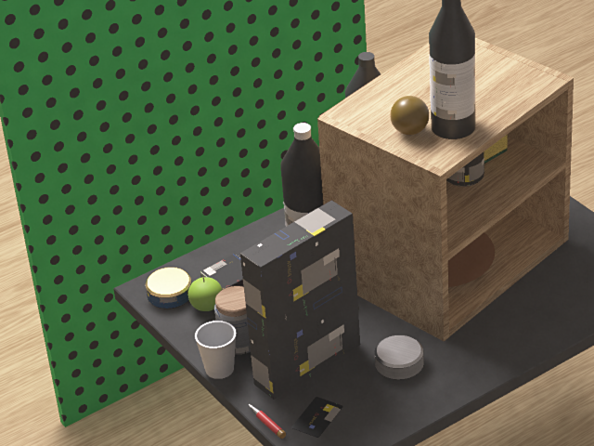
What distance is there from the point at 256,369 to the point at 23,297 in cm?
137.7

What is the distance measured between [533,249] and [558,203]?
0.316 feet

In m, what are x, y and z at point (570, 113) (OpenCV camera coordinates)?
(0.487, -0.194, 3.259)

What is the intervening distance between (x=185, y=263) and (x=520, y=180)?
2.149 ft

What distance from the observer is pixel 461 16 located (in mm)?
2975

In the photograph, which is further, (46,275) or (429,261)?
(46,275)

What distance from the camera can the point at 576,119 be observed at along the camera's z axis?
15.825 feet

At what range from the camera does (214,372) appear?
3.183m

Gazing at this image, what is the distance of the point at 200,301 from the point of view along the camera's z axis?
3306mm

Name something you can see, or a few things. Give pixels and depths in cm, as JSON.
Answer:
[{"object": "card", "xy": [316, 416], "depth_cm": 310.2}, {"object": "can", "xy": [399, 357], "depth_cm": 315.6}]

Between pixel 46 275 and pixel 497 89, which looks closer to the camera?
pixel 497 89

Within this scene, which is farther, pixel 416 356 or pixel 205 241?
pixel 205 241

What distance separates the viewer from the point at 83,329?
12.821ft

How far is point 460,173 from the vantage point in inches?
128.09

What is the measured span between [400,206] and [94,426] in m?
1.184

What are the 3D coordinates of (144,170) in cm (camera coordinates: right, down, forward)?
(-31.7, -10.9, 379.2)

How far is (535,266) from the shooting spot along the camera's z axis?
3381 mm

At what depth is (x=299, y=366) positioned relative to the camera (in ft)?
10.331
